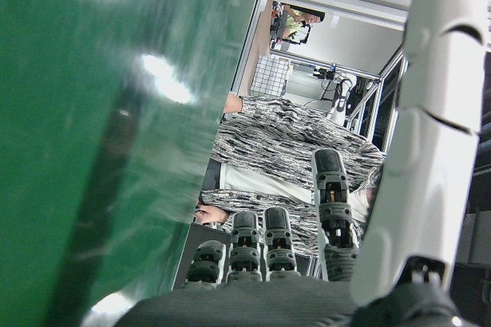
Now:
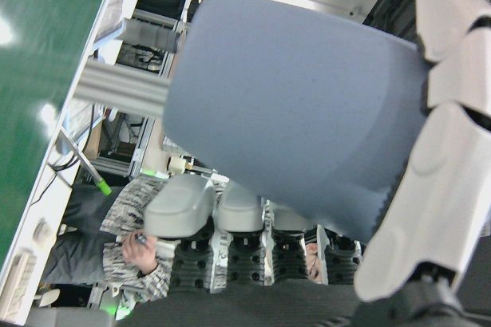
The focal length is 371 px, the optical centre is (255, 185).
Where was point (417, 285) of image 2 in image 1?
on the gripper
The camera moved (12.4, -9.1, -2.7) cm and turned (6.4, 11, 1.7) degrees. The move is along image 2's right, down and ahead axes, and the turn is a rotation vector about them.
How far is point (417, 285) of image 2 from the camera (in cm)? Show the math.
In image 1: it moves with the camera, so can't triangulate
Depth by eye ~ 10.6 cm
